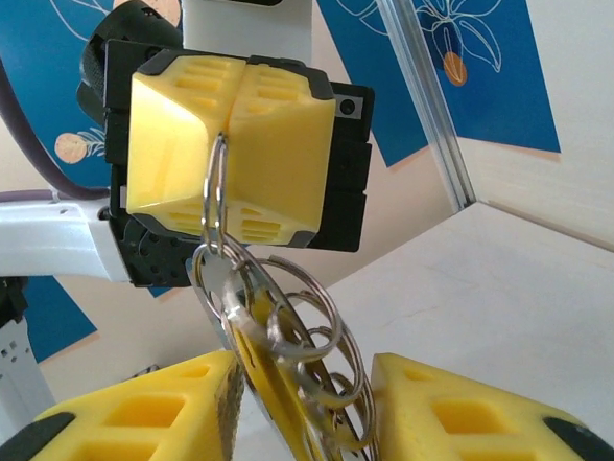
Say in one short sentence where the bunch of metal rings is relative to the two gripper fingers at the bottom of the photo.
The bunch of metal rings is between the two gripper fingers.

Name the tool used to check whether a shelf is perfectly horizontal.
A spirit level

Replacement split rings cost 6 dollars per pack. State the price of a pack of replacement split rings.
6 dollars

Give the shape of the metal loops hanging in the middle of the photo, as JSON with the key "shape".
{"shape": "ring"}

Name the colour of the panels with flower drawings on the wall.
Blue

What is the depth value of the spot seen at (272, 360)?
78 millimetres.

